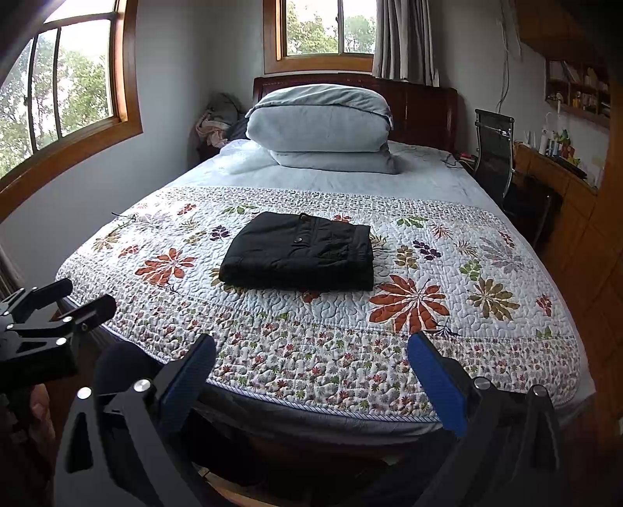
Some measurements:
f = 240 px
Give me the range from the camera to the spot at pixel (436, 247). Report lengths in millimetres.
It's roughly 603 mm from the lens.
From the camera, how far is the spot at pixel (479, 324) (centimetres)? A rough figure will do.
39 cm, roughly.
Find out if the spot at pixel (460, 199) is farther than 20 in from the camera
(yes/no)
yes
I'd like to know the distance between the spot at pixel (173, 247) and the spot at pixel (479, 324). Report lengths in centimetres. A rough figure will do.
About 82 cm, straight-line.
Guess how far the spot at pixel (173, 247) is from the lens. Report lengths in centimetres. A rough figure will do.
Its depth is about 63 cm.
